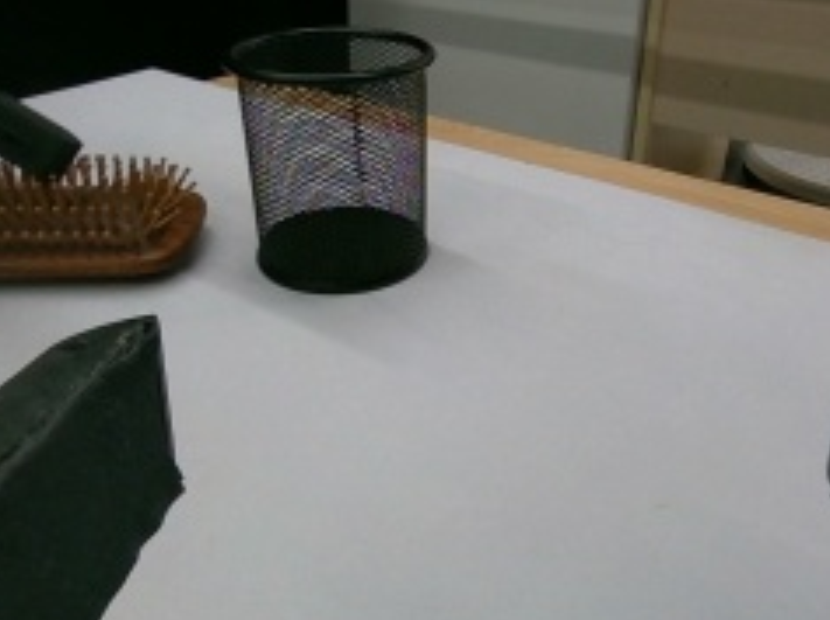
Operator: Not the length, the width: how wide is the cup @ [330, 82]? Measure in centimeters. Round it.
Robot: 7 centimeters
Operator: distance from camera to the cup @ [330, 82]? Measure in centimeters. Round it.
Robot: 29 centimeters
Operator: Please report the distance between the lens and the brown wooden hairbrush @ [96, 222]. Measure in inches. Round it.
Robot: 14 inches
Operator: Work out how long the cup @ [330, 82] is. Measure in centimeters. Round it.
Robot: 13 centimeters
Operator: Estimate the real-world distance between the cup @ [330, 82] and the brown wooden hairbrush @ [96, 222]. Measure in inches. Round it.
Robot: 6 inches
